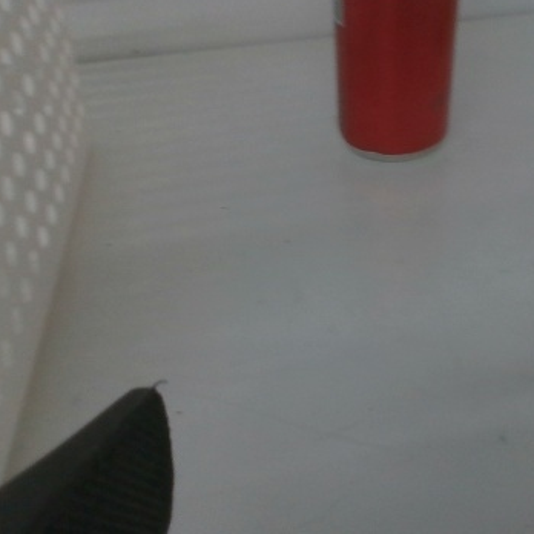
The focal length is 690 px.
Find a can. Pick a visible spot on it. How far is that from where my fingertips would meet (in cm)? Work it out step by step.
Where the fingertips would meet: at (383, 428), depth ≈ 11.9 cm
Can: at (396, 66), depth ≈ 30.8 cm
Ahead = object depth - fingertip depth = 30.8 - 11.9 = 18.9 cm
Right of the fingertips ≈ 1.2 cm
Down from the fingertips ≈ -11.5 cm
Distance = sqrt(ahead^2 + right^2 + down^2) = sqrt(18.9^2 + 1.2^2 + (-11.5)^2) = 22.2 cm
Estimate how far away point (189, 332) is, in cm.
26.8
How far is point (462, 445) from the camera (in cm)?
22.3
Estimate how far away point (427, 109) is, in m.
0.329
